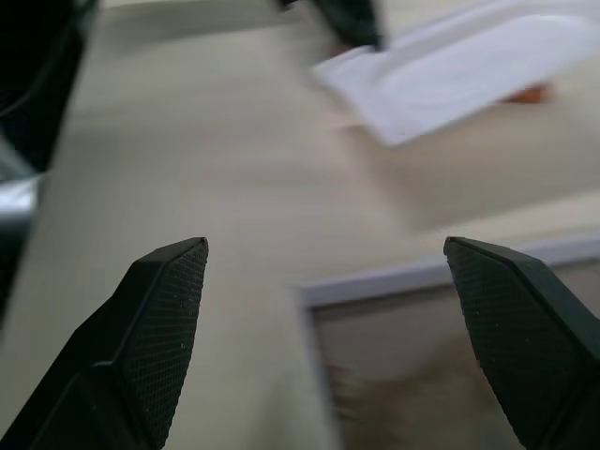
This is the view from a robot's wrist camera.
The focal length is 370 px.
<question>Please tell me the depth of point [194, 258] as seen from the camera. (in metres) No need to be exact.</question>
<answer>0.09 m</answer>
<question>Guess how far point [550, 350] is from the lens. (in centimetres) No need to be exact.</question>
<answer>6 cm</answer>
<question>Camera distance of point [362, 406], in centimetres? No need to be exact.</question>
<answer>13 cm</answer>
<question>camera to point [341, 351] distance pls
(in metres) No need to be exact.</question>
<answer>0.14 m</answer>
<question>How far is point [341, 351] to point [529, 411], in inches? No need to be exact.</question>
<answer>3 in</answer>
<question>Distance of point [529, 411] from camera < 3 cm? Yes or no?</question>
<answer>no</answer>
